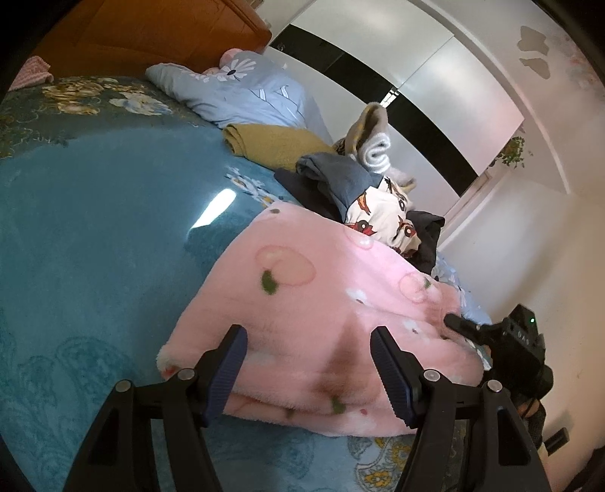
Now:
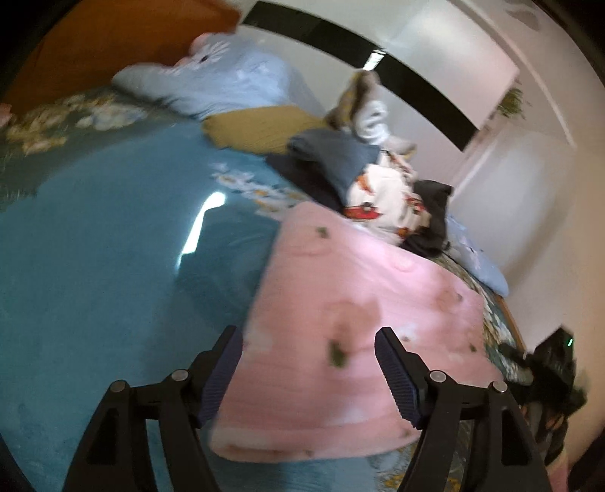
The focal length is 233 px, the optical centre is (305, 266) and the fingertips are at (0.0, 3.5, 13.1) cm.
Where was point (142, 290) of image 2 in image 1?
[152, 245]
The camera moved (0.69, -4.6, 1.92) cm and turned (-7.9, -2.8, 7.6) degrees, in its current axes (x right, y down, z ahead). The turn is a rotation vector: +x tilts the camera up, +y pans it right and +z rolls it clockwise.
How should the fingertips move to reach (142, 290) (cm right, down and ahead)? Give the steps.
Match in image 1: (152, 245)
Lens distortion: too large to triangulate
Estimated depth ≈ 16.1 cm
Right of the camera ≈ -13.8 cm
Down from the camera ≈ 2.0 cm
Offset = (right, down, depth) - fingertips = (-13.8, 2.0, 16.1) - (0.0, 3.5, 13.1) = (-13.8, -1.5, 3.0) cm
Between the fingers? no
